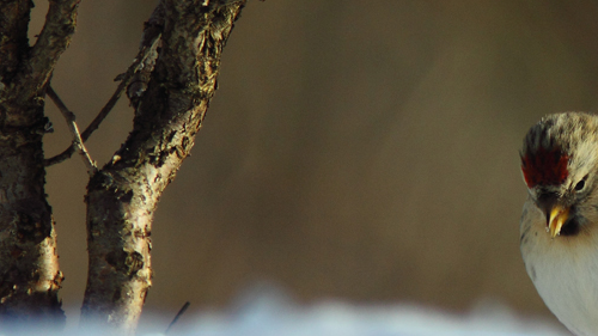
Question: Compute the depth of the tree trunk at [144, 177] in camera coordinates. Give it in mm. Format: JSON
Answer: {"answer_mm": 335}

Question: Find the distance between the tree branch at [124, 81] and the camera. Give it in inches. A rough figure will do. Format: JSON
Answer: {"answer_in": 13}

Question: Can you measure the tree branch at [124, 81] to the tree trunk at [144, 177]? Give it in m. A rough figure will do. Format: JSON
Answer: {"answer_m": 0.03}

